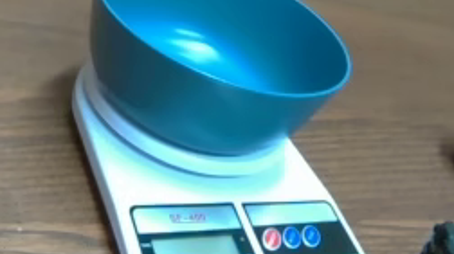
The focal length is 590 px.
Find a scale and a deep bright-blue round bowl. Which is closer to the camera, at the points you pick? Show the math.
Scale: pixel (238, 245), depth ≈ 31.8 cm
Deep bright-blue round bowl: pixel (186, 20), depth ≈ 43.9 cm
Comparison: 31.8 < 43.9
Answer: scale
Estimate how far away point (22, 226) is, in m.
0.307
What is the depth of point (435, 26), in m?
0.842
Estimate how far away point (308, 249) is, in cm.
33.5
